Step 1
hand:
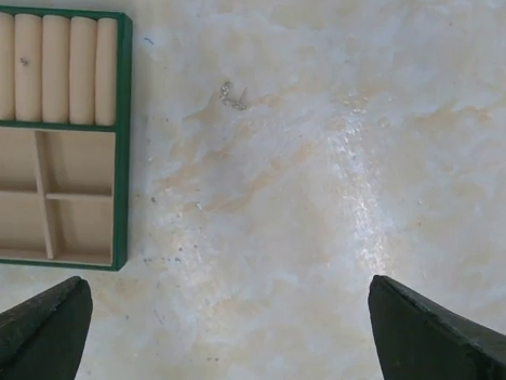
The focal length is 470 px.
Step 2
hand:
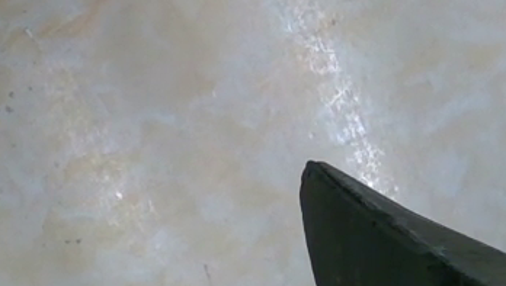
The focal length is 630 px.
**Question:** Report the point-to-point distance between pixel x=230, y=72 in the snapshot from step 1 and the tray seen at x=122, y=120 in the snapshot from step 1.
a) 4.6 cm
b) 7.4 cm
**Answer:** b

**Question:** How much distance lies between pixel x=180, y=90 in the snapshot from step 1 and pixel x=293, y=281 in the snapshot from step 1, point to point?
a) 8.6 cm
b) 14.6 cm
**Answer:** b

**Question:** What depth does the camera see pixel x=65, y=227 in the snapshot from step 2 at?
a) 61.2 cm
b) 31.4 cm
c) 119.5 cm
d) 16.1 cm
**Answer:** b

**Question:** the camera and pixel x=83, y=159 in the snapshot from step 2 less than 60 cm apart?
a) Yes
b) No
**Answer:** a

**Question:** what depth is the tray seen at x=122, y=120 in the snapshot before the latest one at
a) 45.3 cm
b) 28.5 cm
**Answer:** b

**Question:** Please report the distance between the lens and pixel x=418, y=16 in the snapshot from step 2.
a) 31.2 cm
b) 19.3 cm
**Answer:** a

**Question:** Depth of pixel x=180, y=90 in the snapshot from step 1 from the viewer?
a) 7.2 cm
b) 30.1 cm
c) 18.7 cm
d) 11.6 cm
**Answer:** b

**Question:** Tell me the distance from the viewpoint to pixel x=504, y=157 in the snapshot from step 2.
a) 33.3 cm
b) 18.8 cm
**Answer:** a

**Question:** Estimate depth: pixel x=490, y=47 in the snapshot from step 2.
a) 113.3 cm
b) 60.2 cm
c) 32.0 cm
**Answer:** c

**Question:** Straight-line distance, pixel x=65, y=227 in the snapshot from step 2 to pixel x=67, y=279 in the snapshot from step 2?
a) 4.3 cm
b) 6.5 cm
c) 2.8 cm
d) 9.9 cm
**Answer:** c

